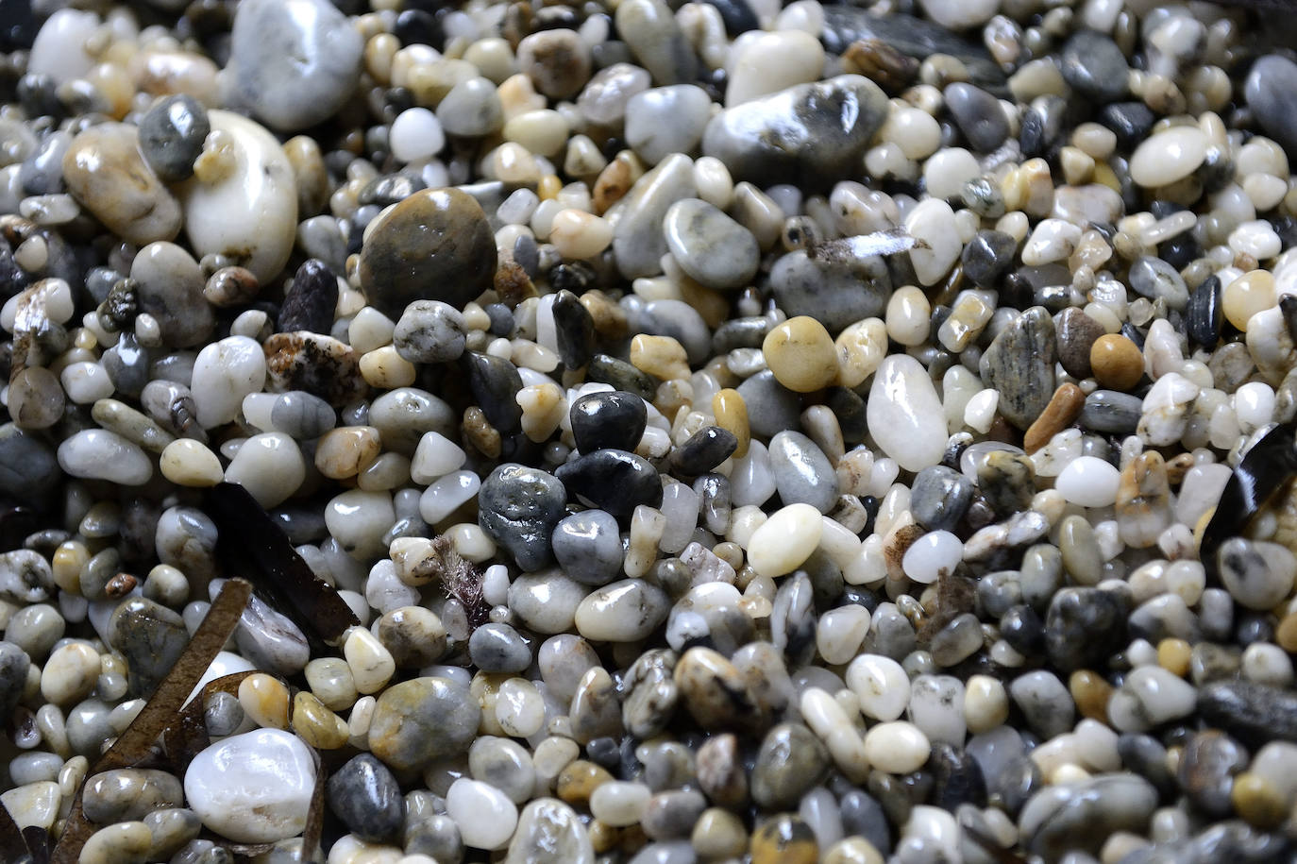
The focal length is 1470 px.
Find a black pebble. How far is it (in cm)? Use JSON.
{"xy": [613, 482], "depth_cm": 17.8}
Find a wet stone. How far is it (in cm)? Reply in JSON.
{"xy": [800, 132], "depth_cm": 20.2}
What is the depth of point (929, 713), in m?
0.164
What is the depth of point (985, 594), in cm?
16.9
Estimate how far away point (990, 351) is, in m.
0.186
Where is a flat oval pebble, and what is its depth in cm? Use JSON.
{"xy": [242, 198], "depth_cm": 20.2}
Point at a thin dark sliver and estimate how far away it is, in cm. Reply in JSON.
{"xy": [275, 565], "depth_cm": 18.6}
